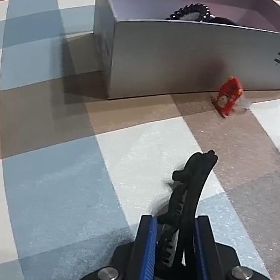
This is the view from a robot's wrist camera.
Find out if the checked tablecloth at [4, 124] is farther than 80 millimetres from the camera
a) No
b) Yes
b

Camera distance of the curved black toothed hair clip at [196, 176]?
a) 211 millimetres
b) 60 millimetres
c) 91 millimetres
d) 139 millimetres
d

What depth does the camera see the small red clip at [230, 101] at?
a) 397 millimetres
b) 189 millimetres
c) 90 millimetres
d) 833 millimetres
b

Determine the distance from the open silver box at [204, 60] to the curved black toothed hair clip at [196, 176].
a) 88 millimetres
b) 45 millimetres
a

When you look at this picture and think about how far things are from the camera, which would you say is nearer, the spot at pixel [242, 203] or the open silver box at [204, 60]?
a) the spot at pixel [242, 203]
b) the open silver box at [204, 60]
a

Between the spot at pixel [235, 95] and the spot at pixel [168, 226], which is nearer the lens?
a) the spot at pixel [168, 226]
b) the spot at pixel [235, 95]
a

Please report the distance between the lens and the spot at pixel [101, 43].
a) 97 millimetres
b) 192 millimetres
b

